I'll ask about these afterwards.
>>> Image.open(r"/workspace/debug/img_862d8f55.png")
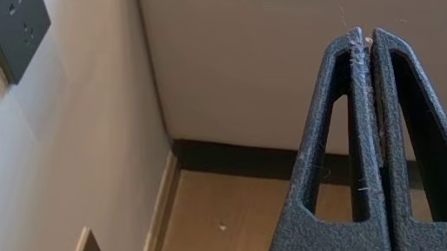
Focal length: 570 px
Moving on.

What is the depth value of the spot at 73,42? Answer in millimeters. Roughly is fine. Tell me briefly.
I'd estimate 662 millimeters.
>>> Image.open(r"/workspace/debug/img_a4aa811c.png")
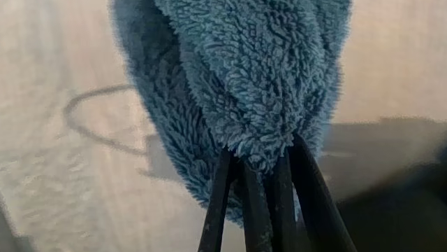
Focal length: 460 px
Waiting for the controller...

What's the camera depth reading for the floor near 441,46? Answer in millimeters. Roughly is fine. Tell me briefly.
Looks like 471 millimeters.
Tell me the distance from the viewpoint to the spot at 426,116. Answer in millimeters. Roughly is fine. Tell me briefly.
The depth is 519 millimeters.
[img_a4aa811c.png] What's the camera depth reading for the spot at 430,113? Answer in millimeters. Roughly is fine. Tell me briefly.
Roughly 517 millimeters from the viewpoint.
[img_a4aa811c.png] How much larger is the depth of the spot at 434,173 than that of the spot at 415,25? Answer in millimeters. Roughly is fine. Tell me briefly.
About 115 millimeters.
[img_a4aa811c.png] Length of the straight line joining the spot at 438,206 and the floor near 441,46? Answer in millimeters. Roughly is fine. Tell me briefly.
Around 168 millimeters, point to point.
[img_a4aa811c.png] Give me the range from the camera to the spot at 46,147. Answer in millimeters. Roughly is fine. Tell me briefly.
It's 513 millimeters away.
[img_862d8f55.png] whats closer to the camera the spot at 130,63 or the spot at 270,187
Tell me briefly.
It's the spot at 130,63.
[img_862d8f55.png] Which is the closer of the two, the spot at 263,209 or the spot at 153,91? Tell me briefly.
It's the spot at 153,91.
